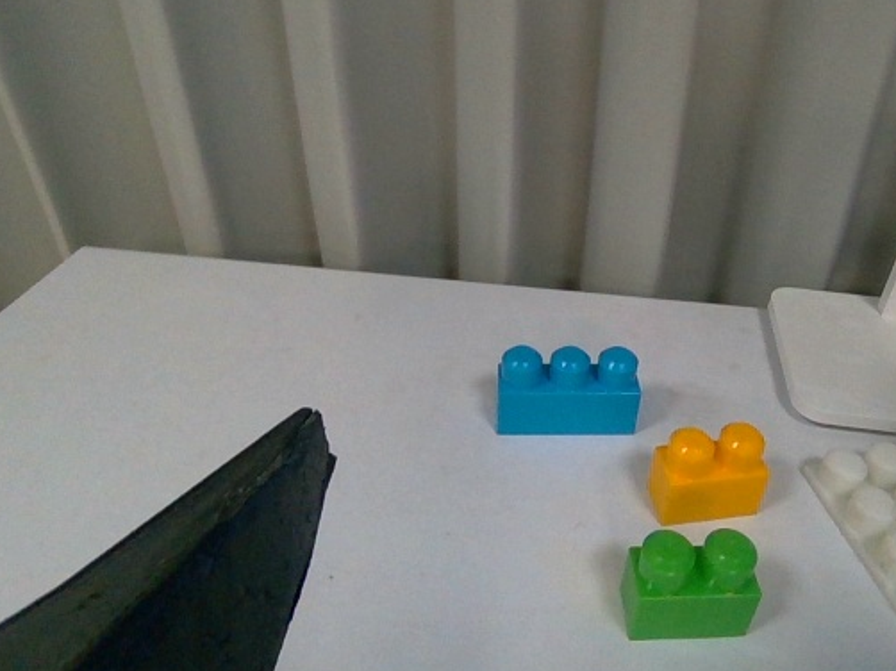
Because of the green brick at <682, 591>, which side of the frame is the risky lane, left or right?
Right
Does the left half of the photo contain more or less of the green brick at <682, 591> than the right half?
Less
